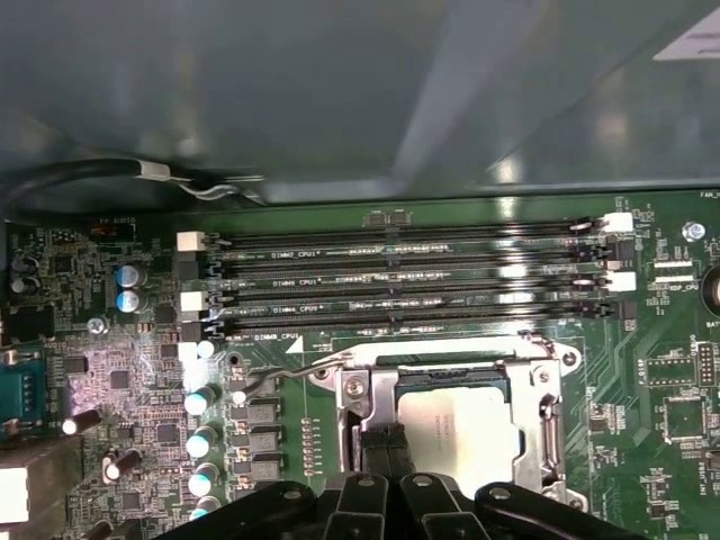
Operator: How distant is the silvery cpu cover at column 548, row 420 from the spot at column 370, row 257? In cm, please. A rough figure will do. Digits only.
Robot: 9
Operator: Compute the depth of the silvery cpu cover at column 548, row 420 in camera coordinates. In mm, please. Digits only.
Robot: 163
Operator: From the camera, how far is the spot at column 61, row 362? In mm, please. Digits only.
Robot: 164
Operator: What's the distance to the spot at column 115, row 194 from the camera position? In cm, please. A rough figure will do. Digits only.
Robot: 14
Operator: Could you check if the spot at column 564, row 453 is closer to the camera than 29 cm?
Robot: Yes
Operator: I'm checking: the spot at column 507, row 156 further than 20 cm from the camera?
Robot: No
